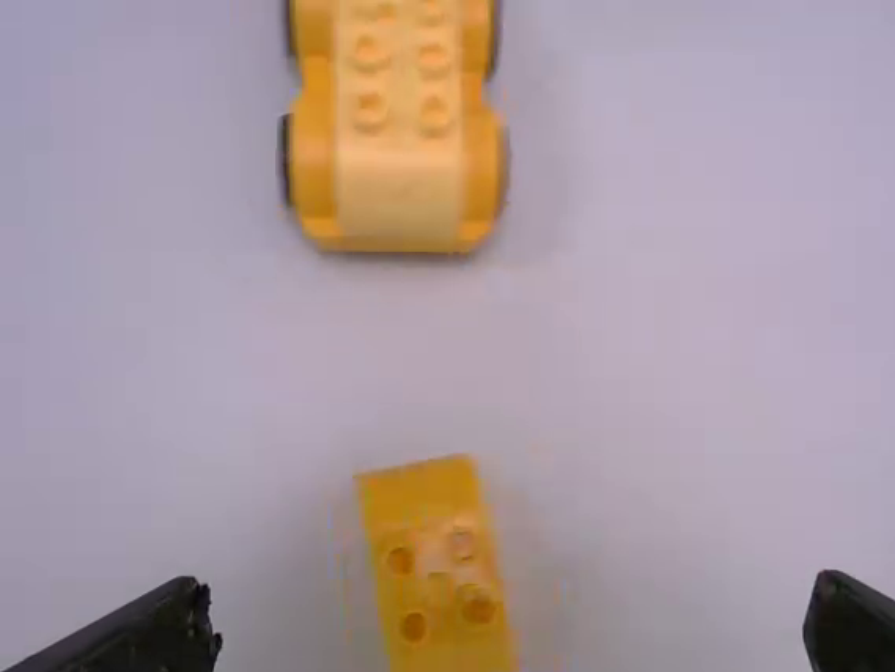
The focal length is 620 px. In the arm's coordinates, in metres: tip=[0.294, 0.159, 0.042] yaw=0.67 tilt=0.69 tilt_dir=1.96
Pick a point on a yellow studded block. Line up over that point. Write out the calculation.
Yellow studded block: pixel (449, 638)
Spot straight below the gripper: (455, 574)
Error right in the image ≈ -0.001 m
Error up in the image ≈ -0.016 m
Image right, in the arm's axes = (cos(yaw), sin(yaw)) = (cos(0.67), sin(0.67)) = (0.784, 0.621)
Image up, in the arm's axes = (-sin(yaw), cos(yaw)) = (-0.621, 0.784)
Move = error right · image right + error up · image up = -0.001 · (0.784, 0.621) + (-0.016) · (-0.621, 0.784) = (0.009, -0.013) m
Target = tip + move = (0.294, 0.159) + (0.009, -0.013) = (0.303, 0.146) m
Length of the move = √(0.009² + (-0.013)²) = 0.016 m
Lined up before moving (within 0.02 m)? 0.016 < 0.02, so yes
